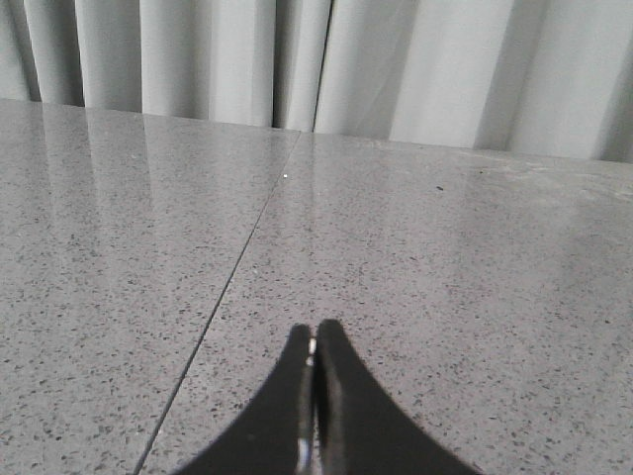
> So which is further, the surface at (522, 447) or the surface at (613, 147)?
surface at (613, 147)
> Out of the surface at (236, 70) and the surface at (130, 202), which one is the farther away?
surface at (236, 70)
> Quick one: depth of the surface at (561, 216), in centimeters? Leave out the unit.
46.9
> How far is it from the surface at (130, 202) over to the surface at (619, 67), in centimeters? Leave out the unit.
62.0
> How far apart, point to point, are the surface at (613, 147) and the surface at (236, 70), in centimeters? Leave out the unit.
53.9
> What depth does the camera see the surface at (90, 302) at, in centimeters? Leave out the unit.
27.7
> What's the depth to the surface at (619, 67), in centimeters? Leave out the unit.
63.3
